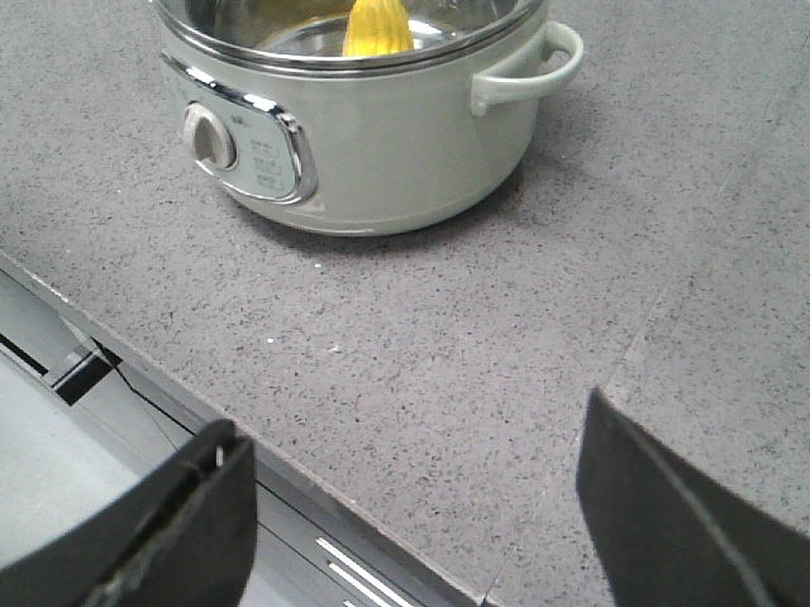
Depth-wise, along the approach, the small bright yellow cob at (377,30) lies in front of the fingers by 35.3 centimeters.
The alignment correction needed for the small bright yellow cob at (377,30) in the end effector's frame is 2.1 centimeters to the left and 8.5 centimeters up.
